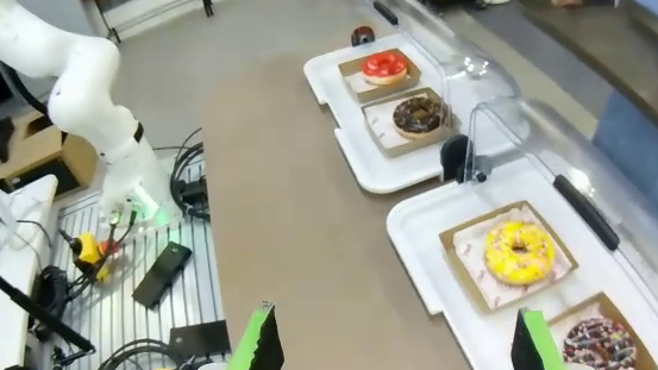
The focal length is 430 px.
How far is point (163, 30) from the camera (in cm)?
346.9
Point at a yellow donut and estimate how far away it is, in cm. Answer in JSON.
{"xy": [519, 248], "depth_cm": 55.5}
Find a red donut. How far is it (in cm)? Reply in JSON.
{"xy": [384, 67], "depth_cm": 85.7}
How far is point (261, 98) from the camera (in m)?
0.91
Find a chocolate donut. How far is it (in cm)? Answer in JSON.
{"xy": [599, 343], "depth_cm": 43.0}
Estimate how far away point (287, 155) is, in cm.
76.6
